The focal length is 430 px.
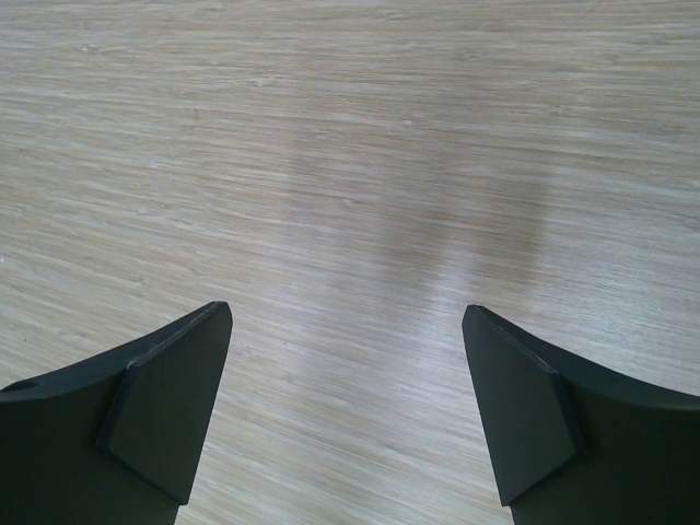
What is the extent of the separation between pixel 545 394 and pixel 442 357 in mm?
166

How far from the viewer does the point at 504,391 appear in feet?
0.362

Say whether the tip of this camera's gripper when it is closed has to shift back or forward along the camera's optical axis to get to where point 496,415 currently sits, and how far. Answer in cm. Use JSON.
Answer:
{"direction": "back", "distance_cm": 3.2}

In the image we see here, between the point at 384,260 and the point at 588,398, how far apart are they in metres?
0.188

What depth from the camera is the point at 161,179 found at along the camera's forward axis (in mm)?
312

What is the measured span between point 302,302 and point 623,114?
0.673 ft

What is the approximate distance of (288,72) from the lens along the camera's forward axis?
266mm

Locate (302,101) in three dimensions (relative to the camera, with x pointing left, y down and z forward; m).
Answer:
(0.031, -0.100, 0.264)

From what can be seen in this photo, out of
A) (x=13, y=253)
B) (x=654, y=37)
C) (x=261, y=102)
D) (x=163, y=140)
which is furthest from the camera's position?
(x=13, y=253)

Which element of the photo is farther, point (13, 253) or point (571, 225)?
point (13, 253)

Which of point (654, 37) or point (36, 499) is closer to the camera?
point (36, 499)

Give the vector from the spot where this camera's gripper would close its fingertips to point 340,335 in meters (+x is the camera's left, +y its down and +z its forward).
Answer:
(0.004, 0.029, 0.124)

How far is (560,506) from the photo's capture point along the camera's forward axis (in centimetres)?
8.3

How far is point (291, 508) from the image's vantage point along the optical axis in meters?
0.304

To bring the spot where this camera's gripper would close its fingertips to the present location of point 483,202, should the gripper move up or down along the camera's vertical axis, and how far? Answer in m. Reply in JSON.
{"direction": "up", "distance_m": 0.050}

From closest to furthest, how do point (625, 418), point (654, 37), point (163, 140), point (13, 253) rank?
point (625, 418)
point (654, 37)
point (163, 140)
point (13, 253)

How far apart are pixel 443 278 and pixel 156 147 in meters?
0.225

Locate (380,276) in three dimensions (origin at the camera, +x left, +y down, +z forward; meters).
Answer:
(-0.017, 0.009, 0.259)

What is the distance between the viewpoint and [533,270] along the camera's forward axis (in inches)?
8.92

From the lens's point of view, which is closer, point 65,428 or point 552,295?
point 65,428

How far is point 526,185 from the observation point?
0.223 m

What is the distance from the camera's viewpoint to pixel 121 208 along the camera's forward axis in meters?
0.331

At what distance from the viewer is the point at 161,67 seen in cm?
30.1

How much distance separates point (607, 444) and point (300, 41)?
0.263 m

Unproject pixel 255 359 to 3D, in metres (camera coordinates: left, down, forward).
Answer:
(0.068, 0.068, 0.301)

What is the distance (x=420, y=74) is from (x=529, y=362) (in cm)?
19.0

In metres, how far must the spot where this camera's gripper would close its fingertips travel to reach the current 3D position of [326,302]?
0.126
